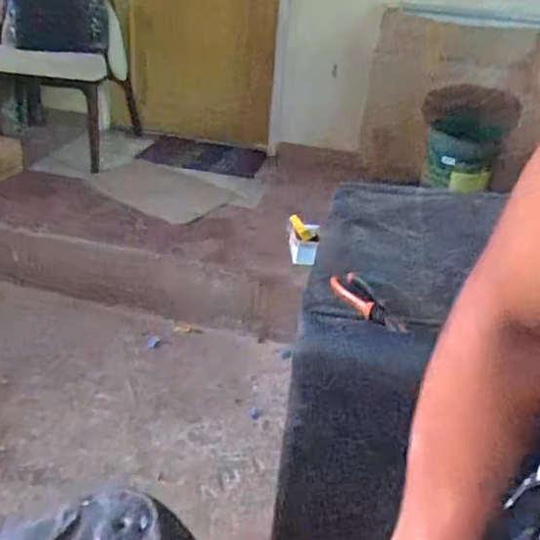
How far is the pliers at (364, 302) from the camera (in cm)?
93.9
